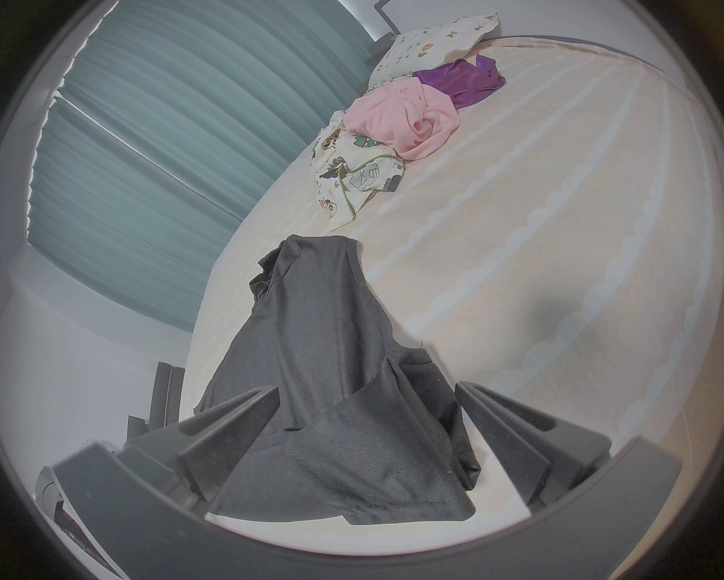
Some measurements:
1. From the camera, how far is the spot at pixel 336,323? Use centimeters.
20.0
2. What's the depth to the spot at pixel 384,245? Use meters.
0.221
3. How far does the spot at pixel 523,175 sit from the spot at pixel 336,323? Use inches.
9.7
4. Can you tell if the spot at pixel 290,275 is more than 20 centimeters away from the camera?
Yes.
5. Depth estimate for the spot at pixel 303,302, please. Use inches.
10.2
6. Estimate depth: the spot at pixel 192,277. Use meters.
1.568
